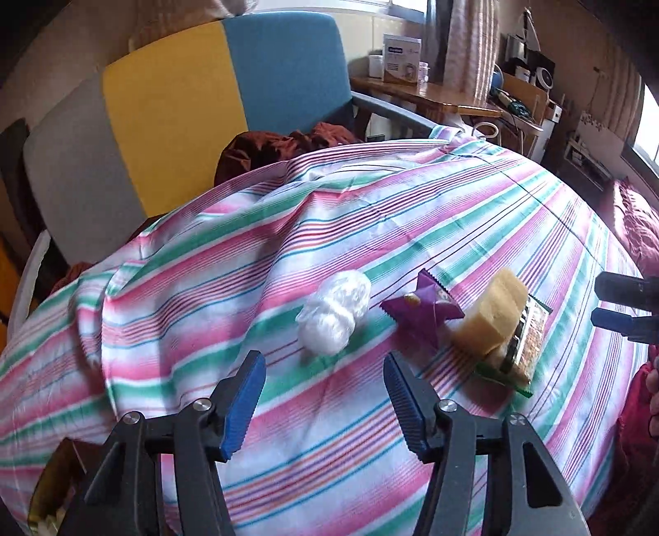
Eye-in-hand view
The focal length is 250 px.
Depth to the spot at pixel (397,347), please.
Answer:
19.1 centimeters
For the spot at pixel (176,250) and the spot at pixel (365,361), whose distance to the camera is larger?
Answer:
the spot at pixel (176,250)
Distance of the spot at pixel (502,226) from the lens?
Answer:
27.7 centimeters
What's the spatial distance between the spot at pixel (501,167) and the spot at pixel (365,361)?
Answer:
49.4 centimeters
Could you estimate how far the spot at pixel (326,456) is from the camera?
Answer:
14.3 centimeters
Tell me the distance from the viewpoint to the spot at pixel (495,396).
Answer:
15.9 centimeters
Estimate how far the spot at pixel (502,226) lies from the spot at pixel (176,250) in the physical scene.
Answer:
39.9 centimeters
Quick sanity check: the spot at pixel (501,167) more than 92 centimeters out from the camera? Return a boolean.
Answer:
false
